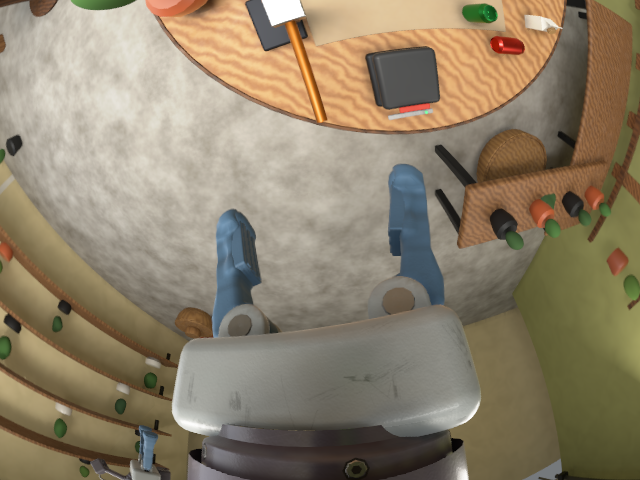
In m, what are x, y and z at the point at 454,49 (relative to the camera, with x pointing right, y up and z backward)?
(0.384, 0.544, -0.470)

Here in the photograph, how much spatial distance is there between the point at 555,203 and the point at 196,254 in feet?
10.341

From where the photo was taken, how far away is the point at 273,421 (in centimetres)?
3.8

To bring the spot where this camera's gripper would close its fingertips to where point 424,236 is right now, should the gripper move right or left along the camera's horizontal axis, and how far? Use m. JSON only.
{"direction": "right", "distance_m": 0.038}

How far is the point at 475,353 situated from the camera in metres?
3.596

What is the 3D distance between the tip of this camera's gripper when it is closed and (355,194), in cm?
174.8

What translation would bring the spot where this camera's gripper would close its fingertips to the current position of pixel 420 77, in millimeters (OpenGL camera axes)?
(258, 395, -367)

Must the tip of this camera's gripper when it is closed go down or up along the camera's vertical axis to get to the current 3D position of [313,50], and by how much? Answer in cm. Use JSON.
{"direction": "up", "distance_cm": 47.5}

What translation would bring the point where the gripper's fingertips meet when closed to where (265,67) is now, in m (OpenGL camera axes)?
(-0.144, 0.444, -0.408)

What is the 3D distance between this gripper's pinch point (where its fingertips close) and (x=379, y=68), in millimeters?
557

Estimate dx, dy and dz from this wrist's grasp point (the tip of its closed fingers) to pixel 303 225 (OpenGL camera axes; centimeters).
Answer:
(-13.6, 10.2, -190.7)

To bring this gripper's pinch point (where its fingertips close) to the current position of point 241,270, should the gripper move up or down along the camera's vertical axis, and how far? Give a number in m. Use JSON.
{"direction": "down", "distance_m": 0.032}

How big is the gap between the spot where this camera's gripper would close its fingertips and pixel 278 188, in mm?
1700

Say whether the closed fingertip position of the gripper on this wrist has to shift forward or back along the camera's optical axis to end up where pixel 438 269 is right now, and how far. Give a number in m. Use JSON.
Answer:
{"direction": "back", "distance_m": 0.053}

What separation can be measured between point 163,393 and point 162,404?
20.8 centimetres

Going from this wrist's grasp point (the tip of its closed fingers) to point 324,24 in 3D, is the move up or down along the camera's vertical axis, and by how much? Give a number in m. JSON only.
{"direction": "up", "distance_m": 0.526}

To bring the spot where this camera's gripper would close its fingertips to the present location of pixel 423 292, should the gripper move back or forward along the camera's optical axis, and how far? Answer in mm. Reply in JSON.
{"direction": "back", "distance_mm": 58}

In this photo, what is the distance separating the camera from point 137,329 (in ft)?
9.882

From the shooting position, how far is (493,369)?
3248 mm

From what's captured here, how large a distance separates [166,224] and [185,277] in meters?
0.846
